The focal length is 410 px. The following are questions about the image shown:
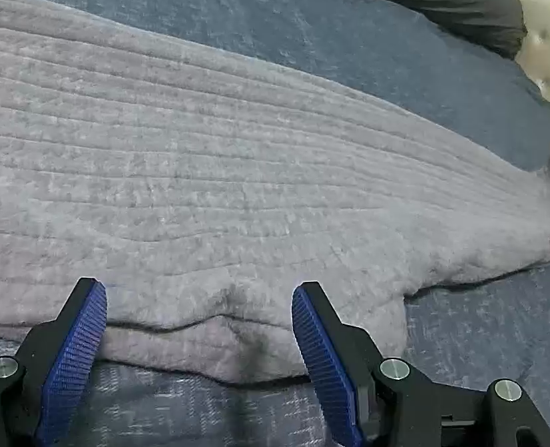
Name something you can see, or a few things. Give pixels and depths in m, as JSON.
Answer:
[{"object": "grey ribbed fleece garment", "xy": [63, 150], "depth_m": 0.188}]

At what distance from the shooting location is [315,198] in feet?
0.86

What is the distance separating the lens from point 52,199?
0.17 metres

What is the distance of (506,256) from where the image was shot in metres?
0.33

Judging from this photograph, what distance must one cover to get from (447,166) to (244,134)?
0.24 m

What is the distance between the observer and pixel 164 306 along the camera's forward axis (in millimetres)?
161

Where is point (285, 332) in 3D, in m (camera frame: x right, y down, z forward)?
(0.006, 0.047, 0.172)

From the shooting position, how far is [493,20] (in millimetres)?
907

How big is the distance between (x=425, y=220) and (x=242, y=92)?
0.537 ft

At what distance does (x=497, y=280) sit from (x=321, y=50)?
0.34 meters

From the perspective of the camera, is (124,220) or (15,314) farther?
(124,220)

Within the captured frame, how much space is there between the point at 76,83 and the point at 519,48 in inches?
49.65

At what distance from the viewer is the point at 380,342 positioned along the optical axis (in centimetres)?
18.6

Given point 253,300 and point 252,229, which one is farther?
point 252,229

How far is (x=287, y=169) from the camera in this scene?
269 mm

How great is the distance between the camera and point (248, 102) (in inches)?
11.36

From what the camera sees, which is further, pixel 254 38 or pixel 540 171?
pixel 540 171

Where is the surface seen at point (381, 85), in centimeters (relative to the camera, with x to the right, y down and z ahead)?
(14.3, -17.2, 49.3)
